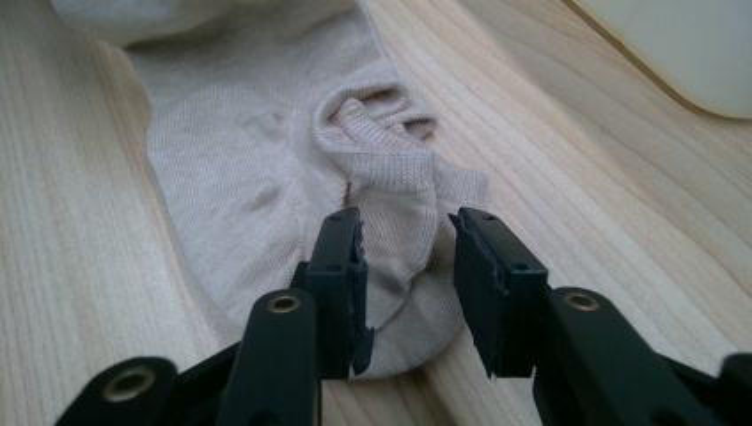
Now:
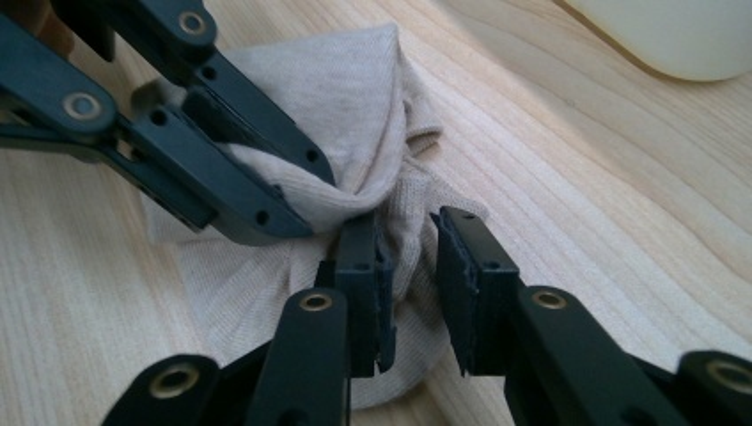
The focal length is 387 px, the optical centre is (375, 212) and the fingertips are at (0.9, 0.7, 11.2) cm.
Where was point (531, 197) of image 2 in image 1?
[565, 223]
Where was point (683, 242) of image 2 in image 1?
[716, 278]
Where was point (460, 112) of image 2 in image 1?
[496, 131]
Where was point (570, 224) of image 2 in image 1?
[603, 252]
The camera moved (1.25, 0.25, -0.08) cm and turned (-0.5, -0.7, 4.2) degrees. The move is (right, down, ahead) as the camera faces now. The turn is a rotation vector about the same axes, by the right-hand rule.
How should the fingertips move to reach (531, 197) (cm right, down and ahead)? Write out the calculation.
In image 1: (565, 223)
Lens distortion: small
With the camera's turn undone = (565, 223) rotated by (0.5, 0.7, -4.2) degrees = (571, 205)
Disparity in x = 571 - 531 = 40 px
Pixels from centre = 571 - 375 = 196 px
Depth = (focal length * move right - pixels from centre * move ahead) / disparity = (387 * 1.25 - 196 * (-0.08)) / 40 = (483.75 - (-15.68)) / 40 = 499.43 / 40 = 12.5 cm
Right of the camera = (x - centre x) * depth / focal length = (531 - 375) * 12.5 / 387 = 5.0 cm
Down from the camera = (y - centre y) * depth / focal length = (197 - 212) * 12.5 / 387 = -0.5 cm
From the fingertips = (right, down, depth) - fingertips = (5.0, -0.5, 12.5) - (0.9, 0.7, 11.2) = (4.1, -1.2, 1.3) cm
Between the fingers? no
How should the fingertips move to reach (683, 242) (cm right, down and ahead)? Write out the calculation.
In image 1: (716, 278)
Lens distortion: small
With the camera's turn undone = (716, 278) rotated by (0.5, 0.7, -4.2) degrees = (728, 250)
Disparity in x = 728 - 683 = 45 px
Pixels from centre = 728 - 375 = 353 px
Depth = (focal length * move right - pixels from centre * move ahead) / disparity = (387 * 1.25 - 353 * (-0.08)) / 45 = (483.75 - (-28.24)) / 45 = 511.99 / 45 = 11.4 cm
Right of the camera = (x - centre x) * depth / focal length = (683 - 375) * 11.4 / 387 = 9.1 cm
Down from the camera = (y - centre y) * depth / focal length = (242 - 212) * 11.4 / 387 = 0.9 cm
From the fingertips = (right, down, depth) - fingertips = (9.1, 0.9, 11.4) - (0.9, 0.7, 11.2) = (8.2, 0.2, 0.2) cm
Between the fingers? no
